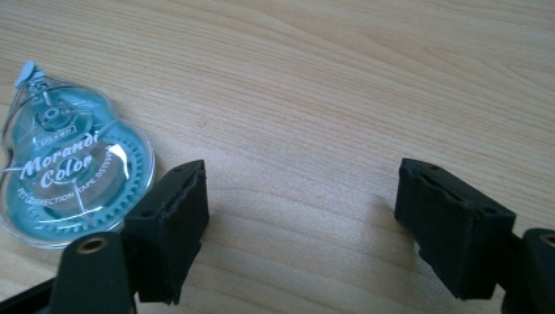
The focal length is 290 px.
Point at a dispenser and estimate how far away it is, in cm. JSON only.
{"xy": [64, 177], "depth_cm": 9.6}
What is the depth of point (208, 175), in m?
0.116
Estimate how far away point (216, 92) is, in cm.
13.7
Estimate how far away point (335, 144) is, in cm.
12.3
